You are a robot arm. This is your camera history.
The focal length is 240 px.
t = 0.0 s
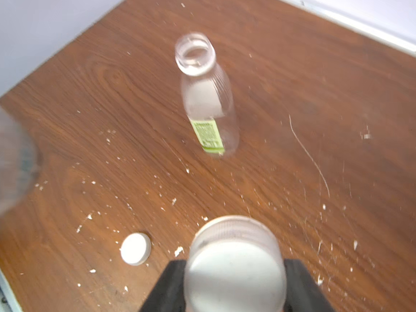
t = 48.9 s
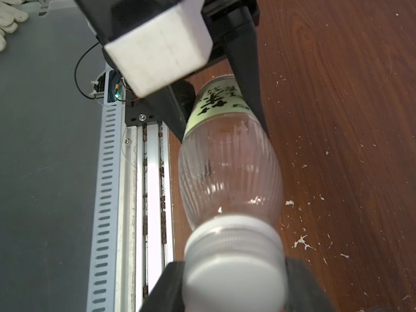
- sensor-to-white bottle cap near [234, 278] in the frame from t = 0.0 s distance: 9.3 cm
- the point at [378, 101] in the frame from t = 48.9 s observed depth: 46.7 cm
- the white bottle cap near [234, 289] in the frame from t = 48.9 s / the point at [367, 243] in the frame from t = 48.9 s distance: 38.2 cm
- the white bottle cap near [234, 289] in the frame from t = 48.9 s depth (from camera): 9.4 cm
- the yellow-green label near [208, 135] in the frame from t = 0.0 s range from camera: 33.9 cm
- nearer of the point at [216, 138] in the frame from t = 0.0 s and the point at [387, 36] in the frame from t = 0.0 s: the point at [216, 138] in the frame from t = 0.0 s
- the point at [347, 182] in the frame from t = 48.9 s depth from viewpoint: 41.4 cm
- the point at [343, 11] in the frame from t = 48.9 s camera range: 56.8 cm
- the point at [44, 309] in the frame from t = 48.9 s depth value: 38.7 cm
